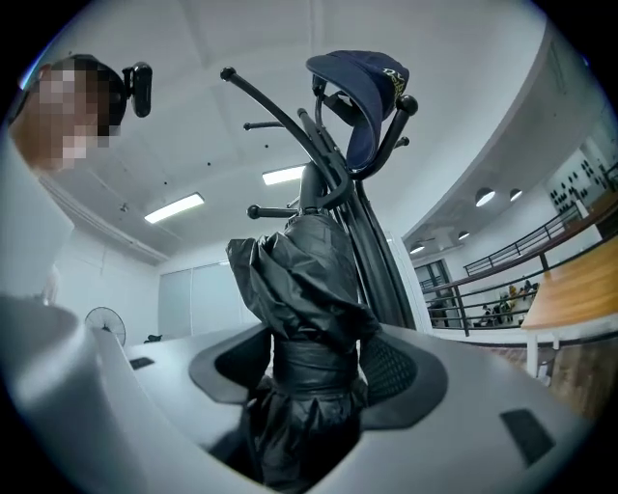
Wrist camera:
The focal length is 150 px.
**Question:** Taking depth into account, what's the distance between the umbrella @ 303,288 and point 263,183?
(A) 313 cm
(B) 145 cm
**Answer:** (A)

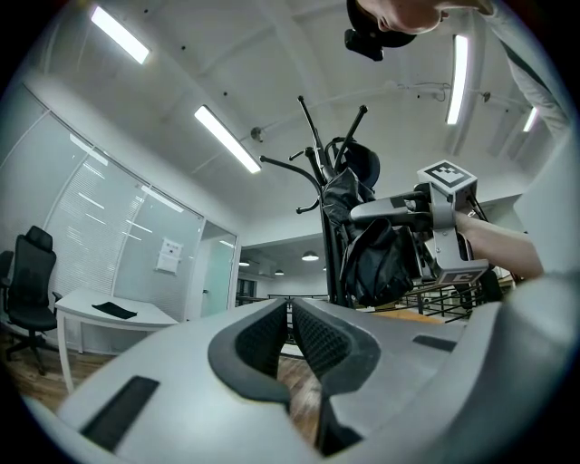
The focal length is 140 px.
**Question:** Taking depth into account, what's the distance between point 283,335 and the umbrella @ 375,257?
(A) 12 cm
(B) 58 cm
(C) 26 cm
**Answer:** (A)

